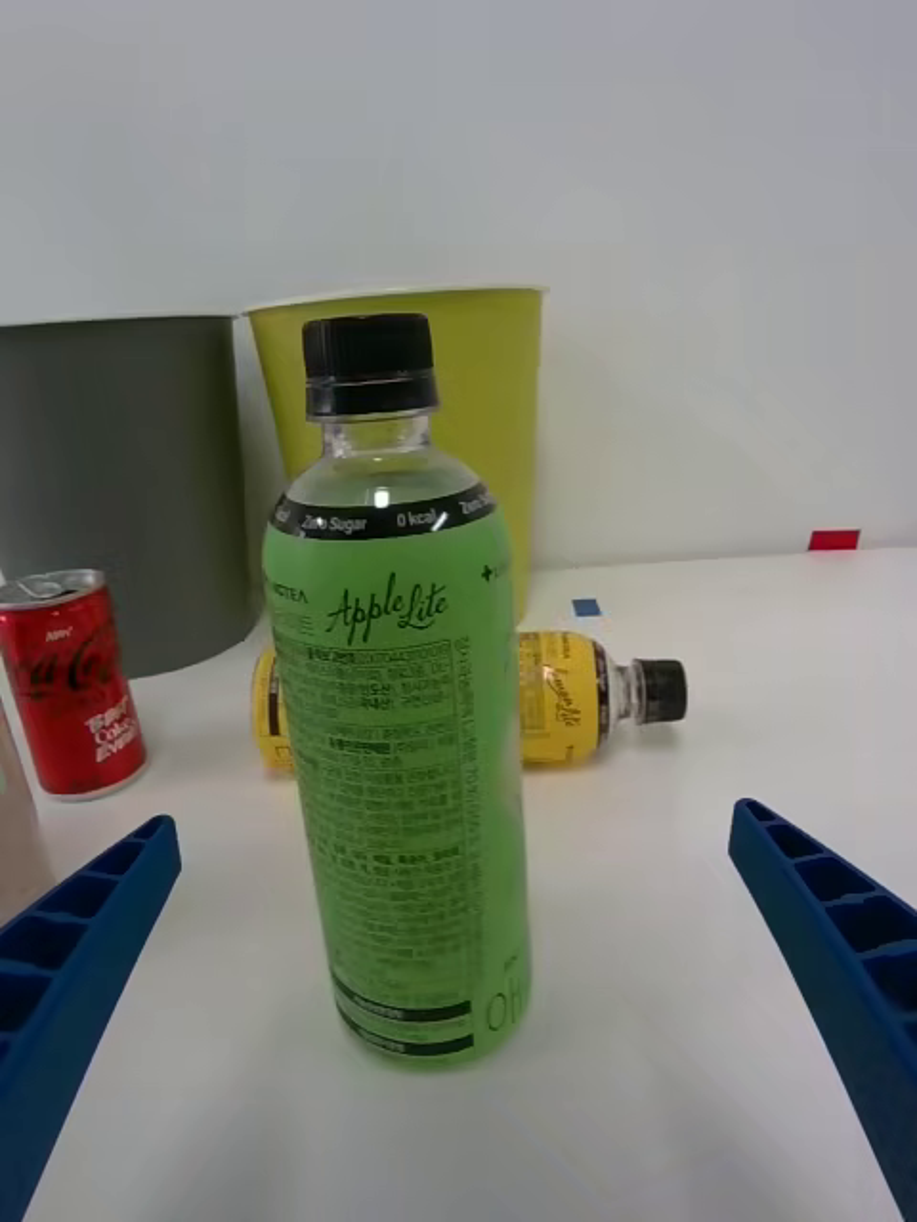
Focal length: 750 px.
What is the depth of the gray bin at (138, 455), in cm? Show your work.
Physical size ~ 22.6 cm
Opposite edges: (107, 321), (134, 677)
Size in the image = sqrt((134 - 107)**2 + (677 - 321)**2) = 357 px
Depth = focal length * physical size / size in the image = 750 * 22.6 / 357 = 47.5 cm
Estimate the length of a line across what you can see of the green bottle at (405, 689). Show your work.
Physical size ~ 5.9 cm
Opposite edges: (284, 698), (517, 682)
Size in the image = sqrt((517 - 284)**2 + (698 - 682)**2) = 234 px
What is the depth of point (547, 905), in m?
0.280
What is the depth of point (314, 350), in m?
0.167
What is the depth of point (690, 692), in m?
0.433
